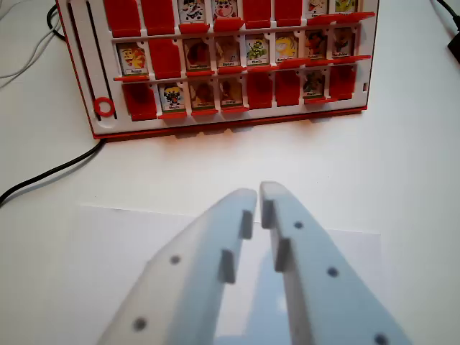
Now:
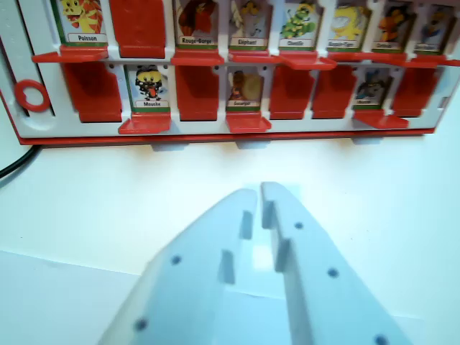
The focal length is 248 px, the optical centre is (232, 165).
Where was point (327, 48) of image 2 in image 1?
[276, 62]
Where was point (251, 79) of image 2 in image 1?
[234, 86]
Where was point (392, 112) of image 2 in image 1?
[330, 97]
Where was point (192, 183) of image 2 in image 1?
[203, 156]
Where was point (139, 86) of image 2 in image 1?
[166, 96]
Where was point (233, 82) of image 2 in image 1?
[223, 88]
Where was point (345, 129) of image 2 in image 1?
[302, 112]
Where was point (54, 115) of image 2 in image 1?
[116, 118]
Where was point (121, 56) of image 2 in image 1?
[156, 78]
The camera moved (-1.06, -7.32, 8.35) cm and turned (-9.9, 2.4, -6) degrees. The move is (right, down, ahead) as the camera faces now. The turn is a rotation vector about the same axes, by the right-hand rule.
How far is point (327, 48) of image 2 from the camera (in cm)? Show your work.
In image 1: (276, 62)
Lens distortion: small
Without the rotation = (276, 62) rotated by (9.9, -2.4, 6) degrees = (283, 14)
Shift in x = 283 - 327 = -44 px
Pixels from centre = 283 - 232 = 51 px
Depth = (focal length * move right - pixels from centre * move ahead) / shift = (248 * (-1.06) - 51 * 8.35) / (-44) = (-262.88 - 425.85) / (-44) = -688.73 / (-44) = 15.7 cm
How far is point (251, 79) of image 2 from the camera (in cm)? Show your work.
In image 1: (234, 86)
Lens distortion: small
Without the rotation = (234, 86) rotated by (9.9, -2.4, 6) degrees = (235, 36)
Shift in y = 36 - 79 = -43 px
Pixels from centre = 36 - 165 = -129 px
Depth = (focal length * move down - pixels from centre * move ahead) / shift = (248 * (-7.32) - (-129) * 8.35) / (-43) = (-1815.36 - (-1077.15)) / (-43) = -738.21 / (-43) = 17.2 cm
